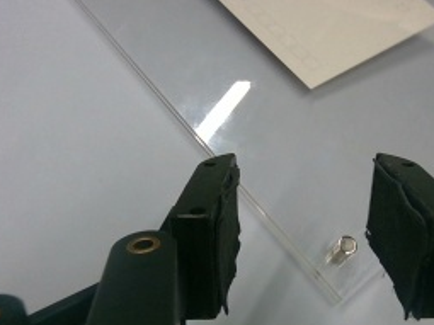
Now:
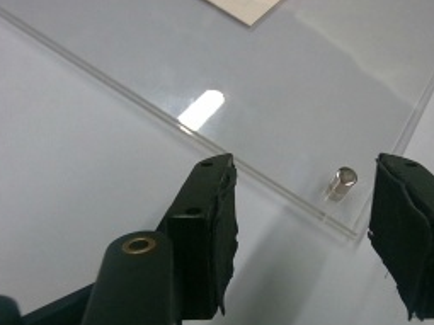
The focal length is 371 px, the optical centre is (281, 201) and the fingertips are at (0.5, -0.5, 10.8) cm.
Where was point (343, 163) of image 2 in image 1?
[346, 231]
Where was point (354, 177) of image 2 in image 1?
[354, 247]
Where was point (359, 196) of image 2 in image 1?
[356, 266]
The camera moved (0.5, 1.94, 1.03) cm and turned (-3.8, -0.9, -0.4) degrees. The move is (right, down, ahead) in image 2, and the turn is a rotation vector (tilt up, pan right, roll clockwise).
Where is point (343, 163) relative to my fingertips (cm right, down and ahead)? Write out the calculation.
Match in image 1: (346, 231)
Lens distortion: small
Without the rotation = (346, 231) rotated by (3.8, 0.9, 0.4) degrees = (352, 207)
Parallax in y = 207 - 163 = 44 px
Pixels from centre = 207 - 201 = 6 px
Depth = (focal length × move down - pixels from centre × move ahead) / parallax = (371 × 1.94 - 6 × 1.03) / 44 = (719.74 - 6.18) / 44 = 713.56 / 44 = 16.2 cm
Right of the camera = (x - centre x) × depth / focal length = (343 - 281) × 16.2 / 371 = 2.7 cm
Down from the camera = (y - centre y) × depth / focal length = (163 - 201) × 16.2 / 371 = -1.7 cm
From the fingertips = (right, down, depth) - fingertips = (2.7, -1.7, 16.2) - (0.5, -0.5, 10.8) = (2.2, -1.2, 5.4) cm
Between the fingers? no
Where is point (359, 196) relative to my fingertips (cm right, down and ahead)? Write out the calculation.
Match in image 1: (356, 266)
Lens distortion: small
Without the rotation = (356, 266) rotated by (3.8, 0.9, 0.4) degrees = (361, 242)
Parallax in y = 242 - 196 = 46 px
Pixels from centre = 242 - 201 = 41 px
Depth = (focal length × move down - pixels from centre × move ahead) / parallax = (371 × 1.94 - 41 × 1.03) / 46 = (719.74 - 42.23) / 46 = 677.51 / 46 = 14.7 cm
Right of the camera = (x - centre x) × depth / focal length = (359 - 281) × 14.7 / 371 = 3.1 cm
Down from the camera = (y - centre y) × depth / focal length = (196 - 201) × 14.7 / 371 = -0.2 cm
From the fingertips = (right, down, depth) - fingertips = (3.1, -0.2, 14.7) - (0.5, -0.5, 10.8) = (2.6, 0.3, 3.9) cm
Between the fingers? no
